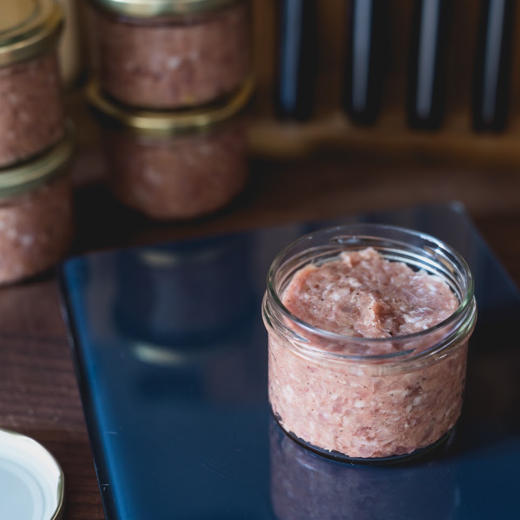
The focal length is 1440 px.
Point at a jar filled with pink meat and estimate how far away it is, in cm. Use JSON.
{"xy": [368, 340], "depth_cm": 50.6}
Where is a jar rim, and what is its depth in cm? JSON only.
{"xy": [359, 341], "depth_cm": 50.8}
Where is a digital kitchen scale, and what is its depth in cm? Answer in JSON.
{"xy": [303, 516], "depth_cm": 52.9}
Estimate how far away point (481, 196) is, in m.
0.731
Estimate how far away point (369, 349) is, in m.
0.512
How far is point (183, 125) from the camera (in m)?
0.664
